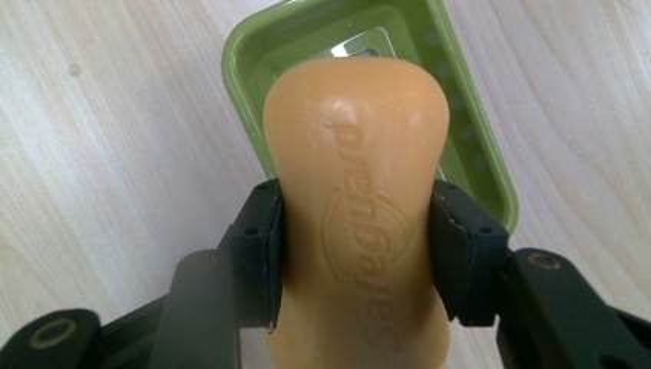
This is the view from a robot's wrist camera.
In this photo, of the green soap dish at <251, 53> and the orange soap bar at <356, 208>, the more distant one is the green soap dish.
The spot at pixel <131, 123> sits 16.9 cm from the camera.
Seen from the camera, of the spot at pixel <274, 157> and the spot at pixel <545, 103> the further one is the spot at pixel <545, 103>.
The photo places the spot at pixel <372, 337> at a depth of 8.2 cm.
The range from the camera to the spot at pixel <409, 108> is 7.7 cm.
